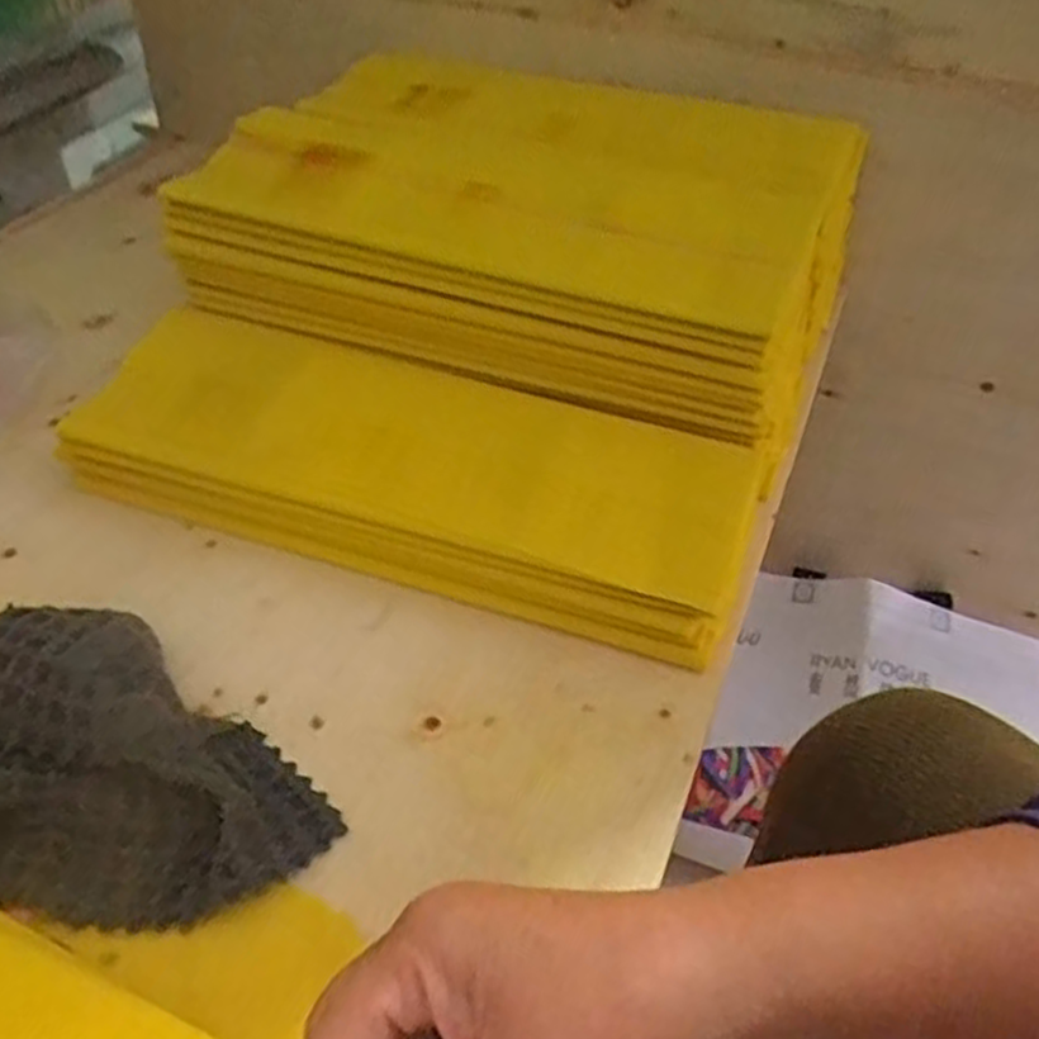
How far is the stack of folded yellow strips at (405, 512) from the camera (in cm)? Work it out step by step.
Endpoints: (106, 382), (745, 566)
Actual span: about 36.2 cm
Span in pixels = sqrt((745 - 106)^2 + (566 - 382)^2) = 665 px
Focal length: about 950 px
Depth = focal length * actual span / span in pixels = 950 * 36.2 / 665 = 51.7 cm
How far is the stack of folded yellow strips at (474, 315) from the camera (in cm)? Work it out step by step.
Endpoints: (163, 186), (798, 395)
Actual span: about 41.9 cm
Span in pixels = sqrt((798 - 163)^2 + (395 - 186)^2) = 669 px
Depth = focal length * actual span / span in pixels = 950 * 41.9 / 669 = 59.5 cm
